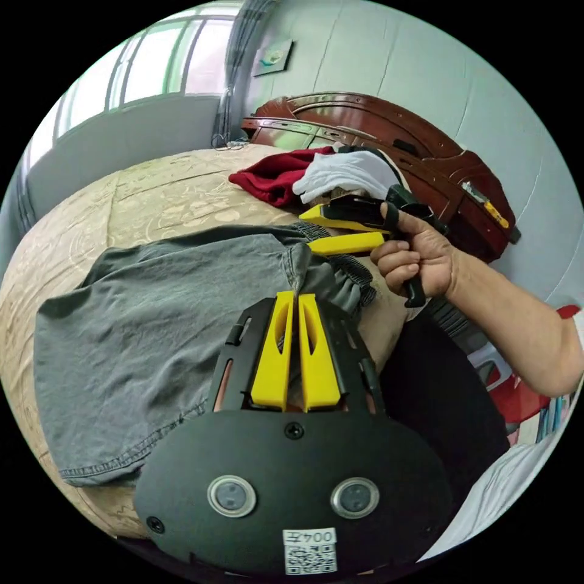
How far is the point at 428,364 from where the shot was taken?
232 mm

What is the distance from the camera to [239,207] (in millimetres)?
449

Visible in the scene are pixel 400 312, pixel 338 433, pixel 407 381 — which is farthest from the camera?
pixel 400 312

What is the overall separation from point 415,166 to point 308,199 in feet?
2.859

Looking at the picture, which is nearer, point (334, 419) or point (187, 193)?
point (334, 419)

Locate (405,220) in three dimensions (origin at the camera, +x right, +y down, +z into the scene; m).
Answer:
(0.130, -0.090, 0.163)

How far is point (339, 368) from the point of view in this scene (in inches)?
2.86

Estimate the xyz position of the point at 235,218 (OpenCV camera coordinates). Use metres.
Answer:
(-0.151, -0.206, 0.406)

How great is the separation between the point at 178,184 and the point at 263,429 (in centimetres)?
80.3

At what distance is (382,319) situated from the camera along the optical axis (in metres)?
0.284

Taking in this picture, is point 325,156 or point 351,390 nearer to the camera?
point 351,390

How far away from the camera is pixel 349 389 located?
6.5cm

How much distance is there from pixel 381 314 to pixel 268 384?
0.911 feet

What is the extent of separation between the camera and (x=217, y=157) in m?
0.855

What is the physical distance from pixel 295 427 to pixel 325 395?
0.020m

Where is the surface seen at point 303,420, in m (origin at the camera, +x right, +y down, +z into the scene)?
(0.003, 0.041, 0.049)

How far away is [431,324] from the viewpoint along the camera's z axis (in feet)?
0.977

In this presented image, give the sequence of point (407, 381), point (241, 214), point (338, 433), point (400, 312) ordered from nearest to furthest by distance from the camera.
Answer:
point (338, 433)
point (407, 381)
point (400, 312)
point (241, 214)

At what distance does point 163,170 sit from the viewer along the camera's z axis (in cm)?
61.9

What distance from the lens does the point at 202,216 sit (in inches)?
15.28

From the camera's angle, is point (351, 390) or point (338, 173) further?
point (338, 173)

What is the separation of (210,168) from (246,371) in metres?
1.006

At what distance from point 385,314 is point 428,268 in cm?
14.4
